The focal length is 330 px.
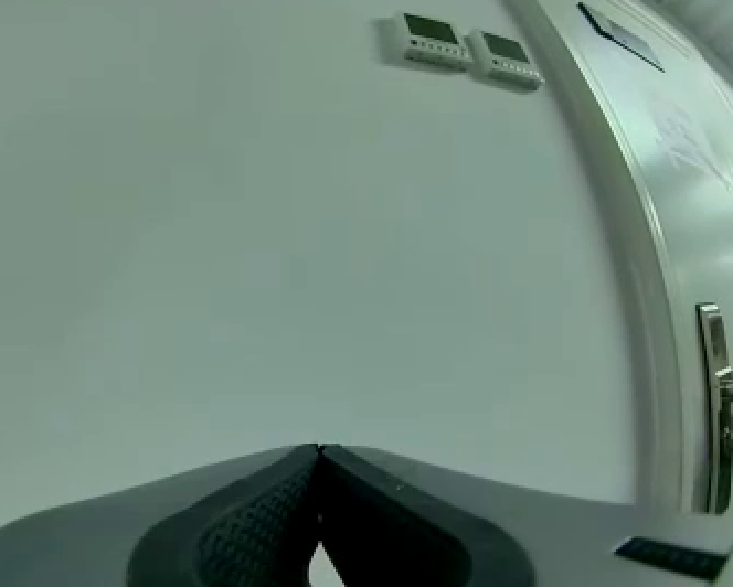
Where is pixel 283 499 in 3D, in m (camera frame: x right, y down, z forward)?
(-0.021, 0.057, 0.081)

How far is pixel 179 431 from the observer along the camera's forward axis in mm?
195

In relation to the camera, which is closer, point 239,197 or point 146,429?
point 146,429

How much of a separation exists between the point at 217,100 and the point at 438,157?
0.711 feet

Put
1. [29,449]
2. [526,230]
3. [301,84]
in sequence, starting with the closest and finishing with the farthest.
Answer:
[29,449]
[301,84]
[526,230]

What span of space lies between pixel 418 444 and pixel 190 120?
33.1cm

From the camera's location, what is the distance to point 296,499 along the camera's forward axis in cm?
8.7

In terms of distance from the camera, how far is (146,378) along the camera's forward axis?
0.196m

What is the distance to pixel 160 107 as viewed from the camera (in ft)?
0.802

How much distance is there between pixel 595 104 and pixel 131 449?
0.665 meters

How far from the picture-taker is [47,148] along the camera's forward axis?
0.672 feet

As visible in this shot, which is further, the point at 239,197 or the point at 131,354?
the point at 239,197

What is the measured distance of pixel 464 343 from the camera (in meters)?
0.270

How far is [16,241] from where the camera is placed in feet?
0.600

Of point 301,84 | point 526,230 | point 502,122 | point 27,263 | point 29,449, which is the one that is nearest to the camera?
point 29,449

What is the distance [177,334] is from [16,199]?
0.201 meters

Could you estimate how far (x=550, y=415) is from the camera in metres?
0.280

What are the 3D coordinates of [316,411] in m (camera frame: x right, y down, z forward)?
(-0.034, 0.083, 0.225)

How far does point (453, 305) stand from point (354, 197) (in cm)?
12.2

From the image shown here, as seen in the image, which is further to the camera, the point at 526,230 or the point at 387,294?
the point at 526,230

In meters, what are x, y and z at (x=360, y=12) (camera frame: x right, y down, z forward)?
(0.004, -0.358, 0.350)

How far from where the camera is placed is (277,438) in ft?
0.697

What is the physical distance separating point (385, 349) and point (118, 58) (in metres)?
0.395
